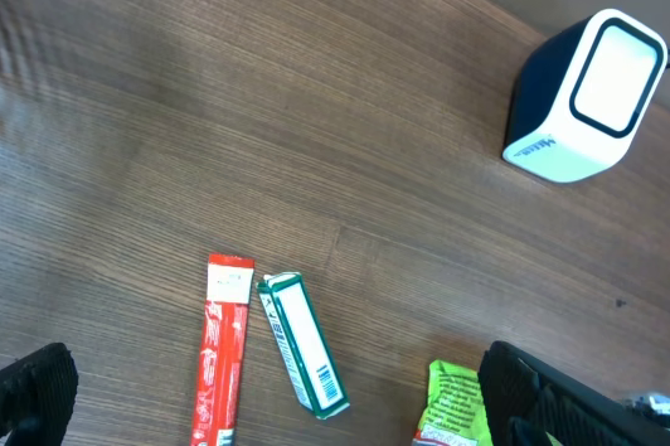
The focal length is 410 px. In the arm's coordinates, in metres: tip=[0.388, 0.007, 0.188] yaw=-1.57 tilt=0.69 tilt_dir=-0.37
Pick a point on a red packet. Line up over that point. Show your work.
Red packet: at (231, 270)
Spot straight below the gripper: (195, 316)
Error right in the picture ~ 0.023 m
Error up in the picture ~ 0.033 m
Picture right, in the arm's axes = (cos(yaw), sin(yaw)) = (cos(-1.57), sin(-1.57)) = (0.001, -1.000)
Picture up, in the arm's axes = (-sin(yaw), cos(yaw)) = (1.000, 0.001)
Move = error right * picture right + error up * picture up = 0.023 * (0.001, -1.000) + 0.033 * (1.000, 0.001) = (0.033, -0.023) m
Target = tip + move = (0.388, 0.007) + (0.033, -0.023) = (0.421, -0.016) m
Length of the move = sqrt(0.033**2 + (-0.023)**2) = 0.040 m
Lined up before the move (within 0.02 m)? 0.040 >= 0.02, so no
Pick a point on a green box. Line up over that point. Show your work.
Green box: at (320, 389)
Spot straight below the gripper: (195, 316)
Error right in the picture ~ 0.079 m
Error up in the picture ~ -0.045 m
Picture right, in the arm's axes = (cos(yaw), sin(yaw)) = (cos(-1.57), sin(-1.57)) = (0.001, -1.000)
Picture up, in the arm's axes = (-sin(yaw), cos(yaw)) = (1.000, 0.001)
Move = error right * picture right + error up * picture up = 0.079 * (0.001, -1.000) + (-0.045) * (1.000, 0.001) = (-0.045, -0.079) m
Target = tip + move = (0.388, 0.007) + (-0.045, -0.079) = (0.343, -0.072) m
Length of the move = sqrt((-0.045)**2 + (-0.079)**2) = 0.091 m
Lined up before the move (within 0.02 m)? 0.091 >= 0.02, so no
